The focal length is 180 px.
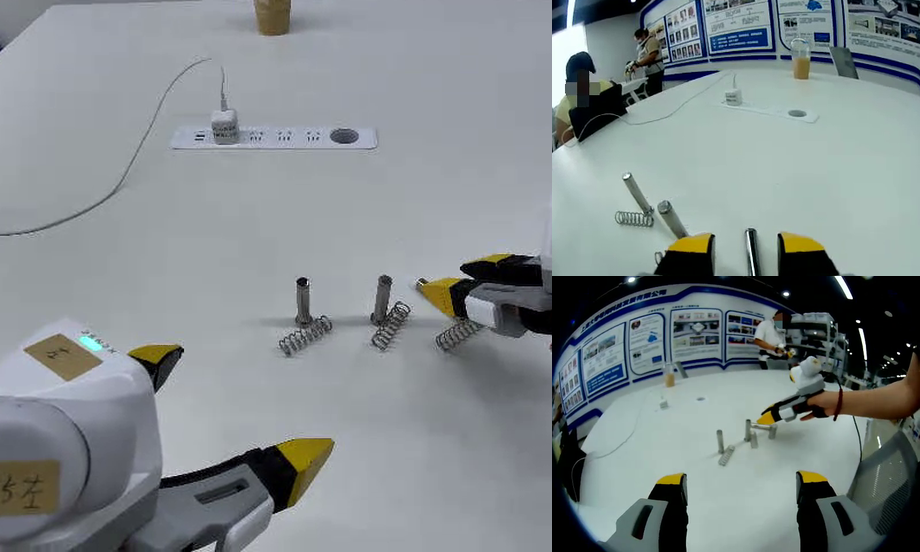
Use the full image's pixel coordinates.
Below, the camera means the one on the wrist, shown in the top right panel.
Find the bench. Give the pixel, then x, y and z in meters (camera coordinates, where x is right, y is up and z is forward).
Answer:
[865, 195], at (0.148, -0.064, 0.162)

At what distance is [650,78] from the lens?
2.147 meters

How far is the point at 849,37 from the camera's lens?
140.6 centimetres

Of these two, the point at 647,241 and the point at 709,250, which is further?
the point at 647,241

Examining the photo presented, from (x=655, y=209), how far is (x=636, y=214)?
2.7 cm

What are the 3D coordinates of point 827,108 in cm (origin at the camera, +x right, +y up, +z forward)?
(21.8, 7.3, 39.3)

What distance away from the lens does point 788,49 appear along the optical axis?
195.1cm

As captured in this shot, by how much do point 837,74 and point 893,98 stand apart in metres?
0.410

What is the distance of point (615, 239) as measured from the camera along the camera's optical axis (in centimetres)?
15.0

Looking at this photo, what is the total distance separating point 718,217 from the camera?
0.174 meters

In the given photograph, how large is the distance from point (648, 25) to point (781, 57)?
137.09 inches

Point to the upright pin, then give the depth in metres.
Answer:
(751, 268), 0.112 metres

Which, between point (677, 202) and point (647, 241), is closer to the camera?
point (647, 241)

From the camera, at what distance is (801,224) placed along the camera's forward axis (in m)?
0.151

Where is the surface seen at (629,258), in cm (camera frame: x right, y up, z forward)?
(-11.1, -11.9, 13.0)

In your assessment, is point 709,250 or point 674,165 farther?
point 674,165

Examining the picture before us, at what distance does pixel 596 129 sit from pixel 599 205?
0.449 meters

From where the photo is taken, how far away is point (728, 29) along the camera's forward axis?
2.308m

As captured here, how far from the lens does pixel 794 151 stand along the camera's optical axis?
25.9 centimetres
